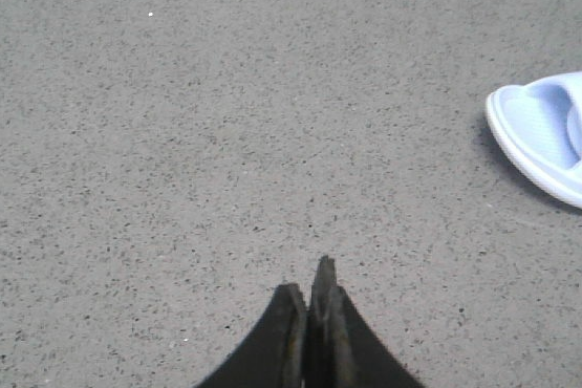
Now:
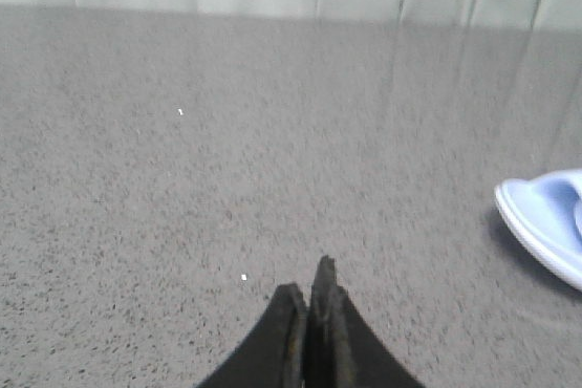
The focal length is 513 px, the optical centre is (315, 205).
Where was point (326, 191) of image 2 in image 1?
[311, 103]
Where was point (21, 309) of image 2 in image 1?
[18, 259]
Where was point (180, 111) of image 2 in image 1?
[150, 15]
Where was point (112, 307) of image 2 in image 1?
[107, 250]
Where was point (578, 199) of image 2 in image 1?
[571, 105]
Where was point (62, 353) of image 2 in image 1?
[66, 301]
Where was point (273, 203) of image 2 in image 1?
[256, 123]
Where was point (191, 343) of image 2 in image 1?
[187, 281]
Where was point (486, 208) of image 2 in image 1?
[478, 112]
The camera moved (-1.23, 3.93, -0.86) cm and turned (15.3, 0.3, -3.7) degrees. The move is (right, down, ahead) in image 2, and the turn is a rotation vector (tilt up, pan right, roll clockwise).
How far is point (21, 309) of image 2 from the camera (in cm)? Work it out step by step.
Match in image 1: (18, 259)
Lens distortion: small
Corrected for the turn = (18, 259) rotated by (-15.3, -0.3, 3.7) degrees = (-12, 384)
Disparity in y = 384 - 309 = 75 px
Pixels from centre = 384 - 205 = 179 px
Depth = (focal length * move down - pixels from centre * move ahead) / disparity = (513 * 3.93 - 179 * (-0.86)) / 75 = (2016.09 - (-153.94)) / 75 = 2170.03 / 75 = 28.9 cm
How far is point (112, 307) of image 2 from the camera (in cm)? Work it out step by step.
Match in image 1: (107, 250)
Lens distortion: small
Corrected for the turn = (107, 250) rotated by (-15.3, -0.3, 3.7) degrees = (84, 380)
Disparity in y = 380 - 307 = 73 px
Pixels from centre = 380 - 205 = 175 px
Depth = (focal length * move down - pixels from centre * move ahead) / disparity = (513 * 3.93 - 175 * (-0.86)) / 73 = (2016.09 - (-150.5)) / 73 = 2166.59 / 73 = 29.7 cm
